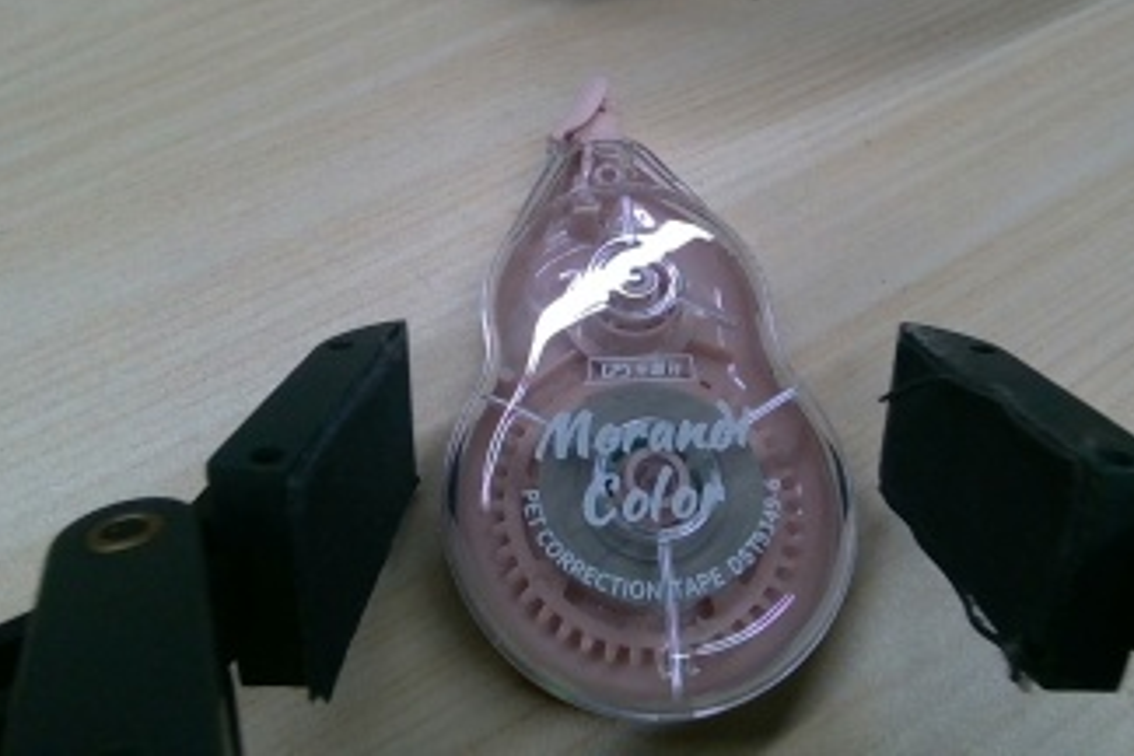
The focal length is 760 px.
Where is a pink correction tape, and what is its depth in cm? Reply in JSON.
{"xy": [652, 526], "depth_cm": 8.6}
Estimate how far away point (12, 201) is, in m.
0.12
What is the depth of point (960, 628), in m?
0.10
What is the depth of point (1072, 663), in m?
0.07
